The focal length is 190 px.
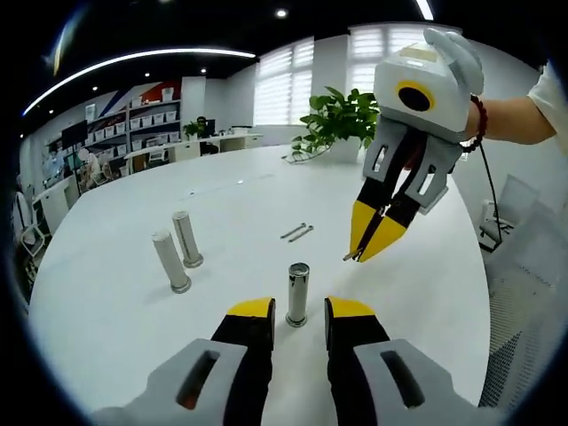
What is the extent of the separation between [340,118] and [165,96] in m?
5.197

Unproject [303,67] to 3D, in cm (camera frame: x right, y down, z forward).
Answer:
(13.2, -271.0, 259.3)

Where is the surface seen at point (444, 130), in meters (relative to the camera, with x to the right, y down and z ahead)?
(0.105, -0.061, 0.092)

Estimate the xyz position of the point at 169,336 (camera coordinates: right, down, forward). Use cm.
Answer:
(-11.0, 10.4, 10.8)

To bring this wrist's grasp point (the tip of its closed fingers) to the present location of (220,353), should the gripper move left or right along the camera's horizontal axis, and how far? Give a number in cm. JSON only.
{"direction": "left", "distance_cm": 3.1}

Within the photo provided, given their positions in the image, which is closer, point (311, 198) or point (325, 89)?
point (311, 198)

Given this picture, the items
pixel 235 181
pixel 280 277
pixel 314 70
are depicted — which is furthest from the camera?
pixel 314 70

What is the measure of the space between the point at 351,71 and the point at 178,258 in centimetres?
302.0

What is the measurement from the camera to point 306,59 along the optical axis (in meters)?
2.494

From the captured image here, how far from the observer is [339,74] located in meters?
2.175

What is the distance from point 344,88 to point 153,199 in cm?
282.1

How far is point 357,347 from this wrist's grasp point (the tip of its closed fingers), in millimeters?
64

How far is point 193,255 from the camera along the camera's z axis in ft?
0.623

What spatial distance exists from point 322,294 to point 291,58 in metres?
4.043

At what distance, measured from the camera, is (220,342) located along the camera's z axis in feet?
0.186

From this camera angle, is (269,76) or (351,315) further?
(269,76)

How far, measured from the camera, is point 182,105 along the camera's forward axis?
3.721m

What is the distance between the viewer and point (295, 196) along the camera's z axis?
404mm

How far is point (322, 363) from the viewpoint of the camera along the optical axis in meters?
0.108

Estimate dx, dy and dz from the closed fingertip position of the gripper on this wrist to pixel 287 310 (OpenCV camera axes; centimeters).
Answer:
(-1.2, 2.6, 3.9)

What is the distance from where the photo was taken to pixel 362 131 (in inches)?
27.95

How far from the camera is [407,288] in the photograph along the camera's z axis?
174mm

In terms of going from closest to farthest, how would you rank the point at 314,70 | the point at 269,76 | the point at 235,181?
the point at 235,181 → the point at 314,70 → the point at 269,76

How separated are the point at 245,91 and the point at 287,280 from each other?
5.114 metres

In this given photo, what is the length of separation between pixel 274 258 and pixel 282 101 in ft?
12.493

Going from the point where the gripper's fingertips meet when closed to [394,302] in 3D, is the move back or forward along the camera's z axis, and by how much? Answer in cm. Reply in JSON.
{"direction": "forward", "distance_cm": 4.4}

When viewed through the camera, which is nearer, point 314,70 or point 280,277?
point 280,277
